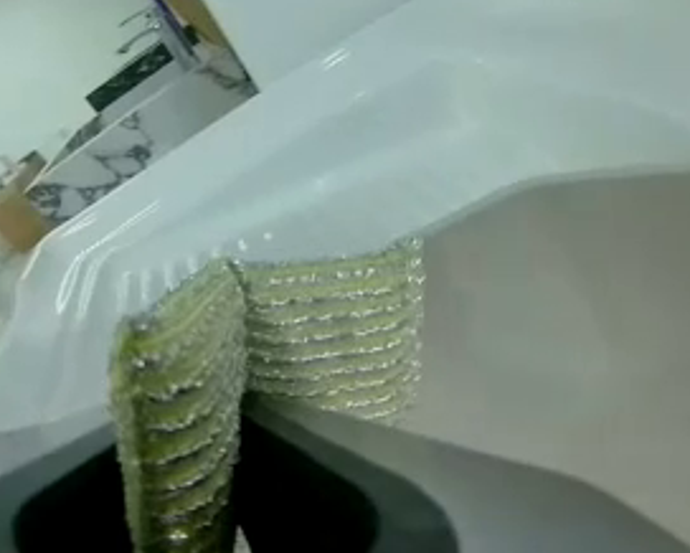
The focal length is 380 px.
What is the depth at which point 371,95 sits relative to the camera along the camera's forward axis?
0.797 ft

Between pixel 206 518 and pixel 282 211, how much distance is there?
0.641 ft

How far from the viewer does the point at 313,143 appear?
0.25 meters

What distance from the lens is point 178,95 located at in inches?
20.84

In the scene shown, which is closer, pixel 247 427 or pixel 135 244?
pixel 247 427

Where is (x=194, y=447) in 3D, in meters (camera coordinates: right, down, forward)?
(-0.030, 0.038, 0.077)

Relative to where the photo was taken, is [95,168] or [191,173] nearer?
[191,173]

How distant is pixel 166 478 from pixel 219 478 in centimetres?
1.5

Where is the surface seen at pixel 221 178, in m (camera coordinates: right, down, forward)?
(-0.082, -0.066, 0.246)

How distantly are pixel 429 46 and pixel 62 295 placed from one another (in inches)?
12.67

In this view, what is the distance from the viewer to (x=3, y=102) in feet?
7.63

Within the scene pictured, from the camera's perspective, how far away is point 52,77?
8.006 ft

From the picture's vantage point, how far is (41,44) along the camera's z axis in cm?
223.4

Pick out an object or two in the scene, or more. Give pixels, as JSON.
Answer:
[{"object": "scrubber", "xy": [267, 336]}]

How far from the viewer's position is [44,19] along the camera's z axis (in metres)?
2.12

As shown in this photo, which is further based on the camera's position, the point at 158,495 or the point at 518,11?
the point at 518,11

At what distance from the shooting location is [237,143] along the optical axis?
258mm

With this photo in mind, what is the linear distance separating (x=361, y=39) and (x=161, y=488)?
31.3 cm
